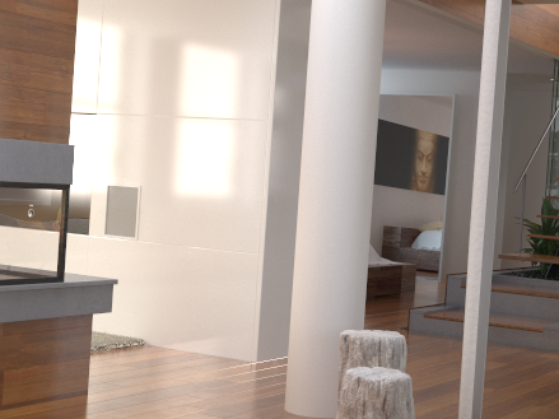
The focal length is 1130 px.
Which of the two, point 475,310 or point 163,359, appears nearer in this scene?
point 475,310

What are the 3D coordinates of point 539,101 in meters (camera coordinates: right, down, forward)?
(3.12, -1.30, 13.36)

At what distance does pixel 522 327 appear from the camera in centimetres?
746

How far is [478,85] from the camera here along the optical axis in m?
12.4

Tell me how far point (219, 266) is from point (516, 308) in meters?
2.71

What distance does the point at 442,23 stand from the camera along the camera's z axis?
9.02 metres

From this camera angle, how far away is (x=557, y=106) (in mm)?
10250

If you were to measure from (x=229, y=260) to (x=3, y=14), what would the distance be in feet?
7.24

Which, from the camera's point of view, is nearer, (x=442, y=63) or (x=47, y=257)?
(x=47, y=257)

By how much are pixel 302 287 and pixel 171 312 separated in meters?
1.82

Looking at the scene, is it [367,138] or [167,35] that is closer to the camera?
[367,138]

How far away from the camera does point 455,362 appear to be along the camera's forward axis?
661 centimetres

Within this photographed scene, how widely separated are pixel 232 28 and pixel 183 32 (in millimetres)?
336

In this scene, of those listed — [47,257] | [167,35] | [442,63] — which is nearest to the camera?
[47,257]

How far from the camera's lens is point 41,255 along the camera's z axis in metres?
4.84

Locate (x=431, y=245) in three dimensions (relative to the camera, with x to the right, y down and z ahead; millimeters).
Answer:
(1701, 401, 12590)

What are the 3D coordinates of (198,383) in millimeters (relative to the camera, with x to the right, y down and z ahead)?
(-388, 841, 5513)

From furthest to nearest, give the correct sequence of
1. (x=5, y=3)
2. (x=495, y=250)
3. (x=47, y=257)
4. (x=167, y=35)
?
(x=495, y=250)
(x=167, y=35)
(x=47, y=257)
(x=5, y=3)

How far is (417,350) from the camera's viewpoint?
22.9 feet

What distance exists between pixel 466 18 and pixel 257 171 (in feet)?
8.91

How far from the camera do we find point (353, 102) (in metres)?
4.83

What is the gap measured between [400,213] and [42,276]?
8.31 m

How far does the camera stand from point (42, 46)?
476 centimetres
